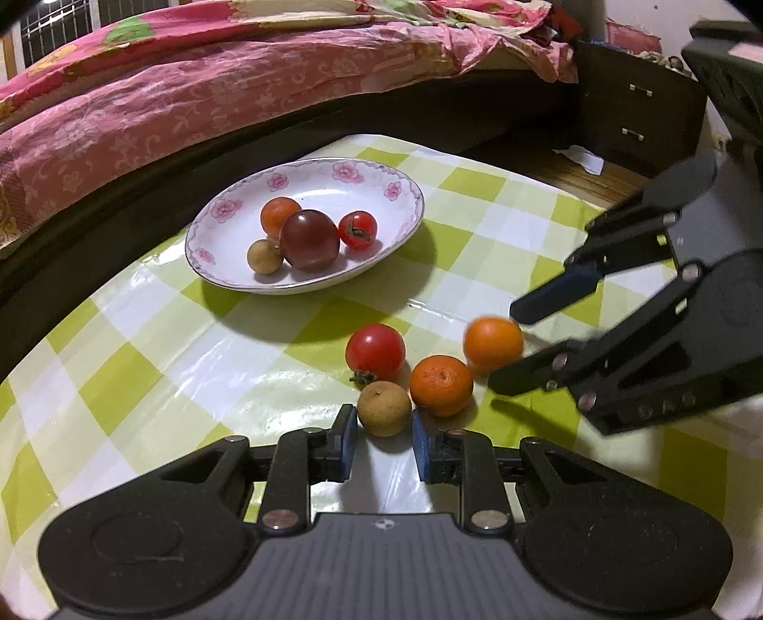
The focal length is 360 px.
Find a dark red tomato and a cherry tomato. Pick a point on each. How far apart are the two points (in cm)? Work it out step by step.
Dark red tomato: pixel (375, 354), depth ≈ 16.9 cm
Cherry tomato: pixel (358, 224), depth ≈ 22.6 cm
Difference across the image ≈ 8.2 cm
Depth difference = 22.6 - 16.9 = 5.7 cm
Distance = √(difference across the image² + depth difference²) = √(8.2² + 5.7²) = 10.0 cm
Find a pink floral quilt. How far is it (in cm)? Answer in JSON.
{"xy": [155, 85], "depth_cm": 21.8}
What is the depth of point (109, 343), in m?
0.200
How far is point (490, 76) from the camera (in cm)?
57.8
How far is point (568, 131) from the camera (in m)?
1.124
